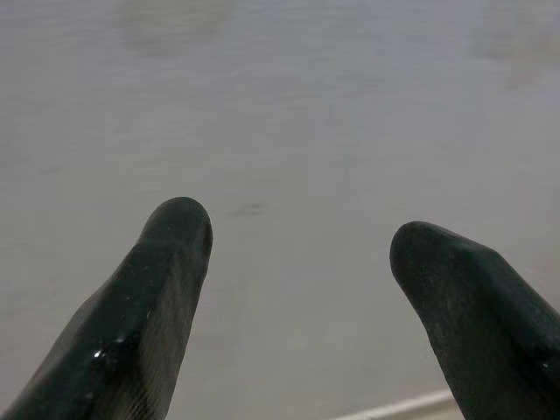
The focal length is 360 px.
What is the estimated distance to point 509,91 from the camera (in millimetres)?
314

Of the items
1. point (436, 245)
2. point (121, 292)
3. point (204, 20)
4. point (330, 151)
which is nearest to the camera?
point (121, 292)

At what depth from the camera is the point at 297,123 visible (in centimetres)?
27.1

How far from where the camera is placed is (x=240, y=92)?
0.244m

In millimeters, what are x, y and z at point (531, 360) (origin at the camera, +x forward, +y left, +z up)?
(55, -38, -24)

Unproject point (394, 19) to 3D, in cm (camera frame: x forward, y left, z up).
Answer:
(24.7, -7.6, 12.9)

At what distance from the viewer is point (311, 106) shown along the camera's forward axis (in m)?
0.266

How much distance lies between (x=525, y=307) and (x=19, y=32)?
0.246 metres

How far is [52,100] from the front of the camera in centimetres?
21.2

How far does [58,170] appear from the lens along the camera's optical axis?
236 mm

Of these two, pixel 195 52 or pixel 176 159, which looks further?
pixel 176 159

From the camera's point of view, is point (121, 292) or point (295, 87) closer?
point (121, 292)

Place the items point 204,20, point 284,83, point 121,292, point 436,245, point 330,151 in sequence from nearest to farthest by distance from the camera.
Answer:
1. point 121,292
2. point 436,245
3. point 204,20
4. point 284,83
5. point 330,151

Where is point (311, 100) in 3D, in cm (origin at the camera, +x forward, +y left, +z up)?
(26.3, -2.0, 7.8)

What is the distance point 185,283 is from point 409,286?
0.059 metres

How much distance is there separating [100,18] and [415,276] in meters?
0.208

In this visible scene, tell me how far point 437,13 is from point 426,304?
242mm

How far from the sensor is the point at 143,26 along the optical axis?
0.671ft

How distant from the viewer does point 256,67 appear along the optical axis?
0.783ft

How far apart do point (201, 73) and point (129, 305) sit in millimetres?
201

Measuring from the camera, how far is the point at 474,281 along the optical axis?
6.9cm

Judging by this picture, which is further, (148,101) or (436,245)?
(148,101)

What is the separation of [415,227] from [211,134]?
0.190 metres
